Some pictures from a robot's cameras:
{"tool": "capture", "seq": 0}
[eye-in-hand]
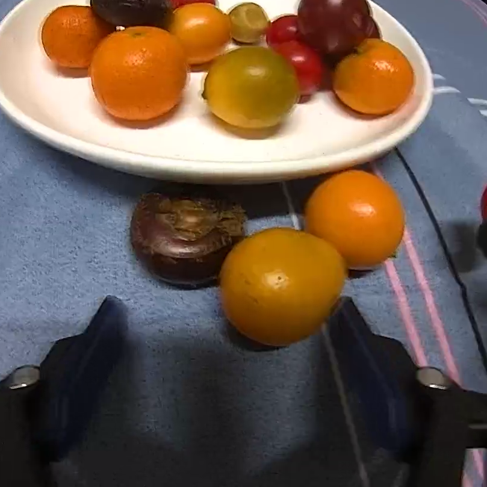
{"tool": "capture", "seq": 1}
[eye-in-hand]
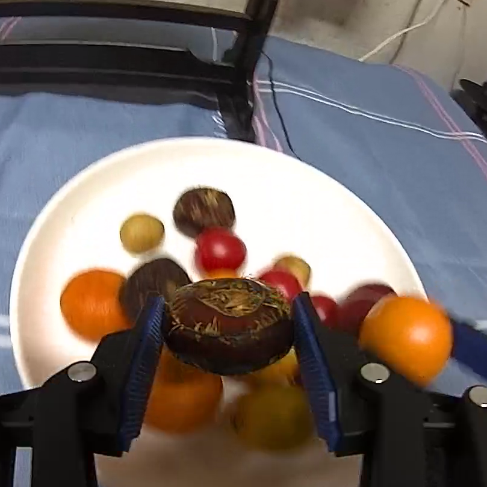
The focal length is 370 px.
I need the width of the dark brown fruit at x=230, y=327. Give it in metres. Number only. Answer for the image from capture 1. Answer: 0.038
